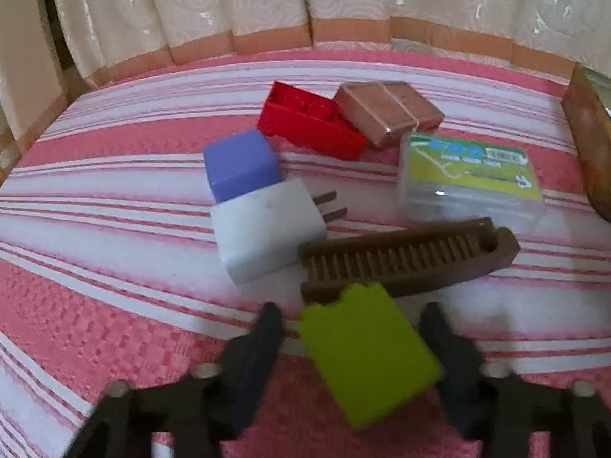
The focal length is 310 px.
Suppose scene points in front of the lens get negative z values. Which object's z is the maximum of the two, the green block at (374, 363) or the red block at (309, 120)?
the green block
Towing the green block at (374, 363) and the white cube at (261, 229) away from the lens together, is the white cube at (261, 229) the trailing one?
no
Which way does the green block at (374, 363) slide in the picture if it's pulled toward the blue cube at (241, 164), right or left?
left
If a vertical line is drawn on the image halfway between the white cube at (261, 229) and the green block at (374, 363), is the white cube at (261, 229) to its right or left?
left
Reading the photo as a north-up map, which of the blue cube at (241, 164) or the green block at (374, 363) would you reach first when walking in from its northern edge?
the blue cube
